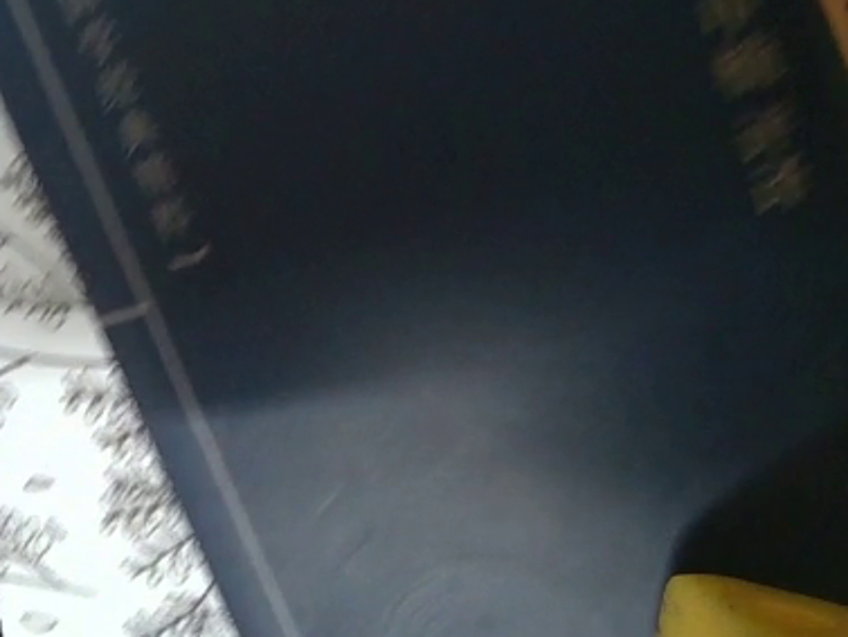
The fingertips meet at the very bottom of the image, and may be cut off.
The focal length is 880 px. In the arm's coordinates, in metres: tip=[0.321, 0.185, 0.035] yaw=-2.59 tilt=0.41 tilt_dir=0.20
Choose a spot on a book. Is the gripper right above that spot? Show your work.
Book: pixel (491, 199)
Where the gripper would land: (367, 555)
Error right in the picture ≈ 0.013 m
Error up in the picture ≈ 0.045 m
Picture right, in the arm's axes = (cos(yaw), sin(yaw)) = (cos(-2.59), sin(-2.59)) = (-0.852, -0.524)
Picture up, in the arm's axes = (-sin(yaw), cos(yaw)) = (0.524, -0.852)
Move = error right × picture right + error up × picture up = 0.013 × (-0.852, -0.524) + 0.045 × (0.524, -0.852) = (0.013, -0.045) m
Goal = tip + move = (0.321, 0.185) + (0.013, -0.045) = (0.334, 0.140) m
Distance to move = √(0.013² + (-0.045)²) = 0.047 m
Lined up (within 0.02 m)? 0.047 ≥ 0.02, so no
